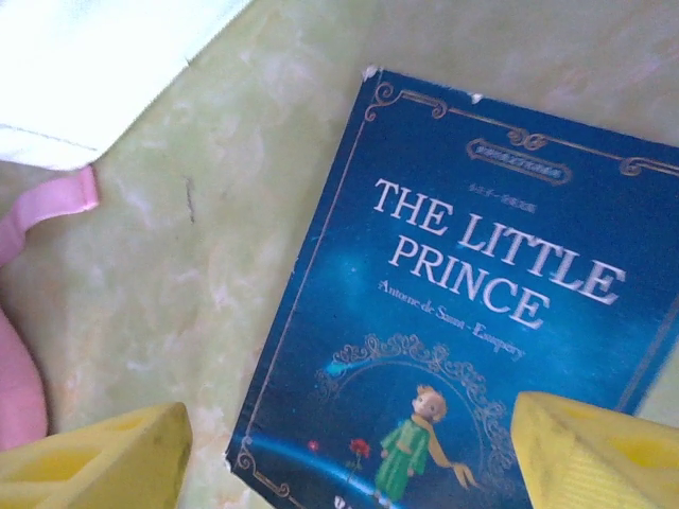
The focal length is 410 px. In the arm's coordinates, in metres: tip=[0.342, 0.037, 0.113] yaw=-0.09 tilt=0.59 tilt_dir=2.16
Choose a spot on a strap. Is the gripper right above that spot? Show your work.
Strap: pixel (67, 195)
Where the gripper would land: (429, 343)
Error right in the image ≈ -0.223 m
Error up in the image ≈ 0.080 m
Image right, in the arm's axes = (cos(yaw), sin(yaw)) = (cos(-0.09), sin(-0.09)) = (0.996, -0.090)
Image up, in the arm's axes = (-sin(yaw), cos(yaw)) = (0.090, 0.996)
Move = error right × image right + error up × image up = -0.223 × (0.996, -0.090) + 0.080 × (0.090, 0.996) = (-0.215, 0.100) m
Target = tip + move = (0.342, 0.037) + (-0.215, 0.100) = (0.127, 0.137) m
Distance to move = √((-0.215)² + 0.100²) = 0.237 m
Lined up (within 0.02 m)? 0.237 ≥ 0.02, so no
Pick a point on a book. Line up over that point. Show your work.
Book: pixel (489, 253)
Where the gripper would land: (429, 343)
Error right in the image ≈ 0.025 m
Error up in the image ≈ 0.037 m
Image right, in the arm's axes = (cos(yaw), sin(yaw)) = (cos(-0.09), sin(-0.09)) = (0.996, -0.090)
Image up, in the arm's axes = (-sin(yaw), cos(yaw)) = (0.090, 0.996)
Move = error right × image right + error up × image up = 0.025 × (0.996, -0.090) + 0.037 × (0.090, 0.996) = (0.028, 0.035) m
Target = tip + move = (0.342, 0.037) + (0.028, 0.035) = (0.370, 0.072) m
Distance to move = √(0.028² + 0.035²) = 0.045 m
Lined up before moving (within 0.02 m)? 0.045 ≥ 0.02, so no
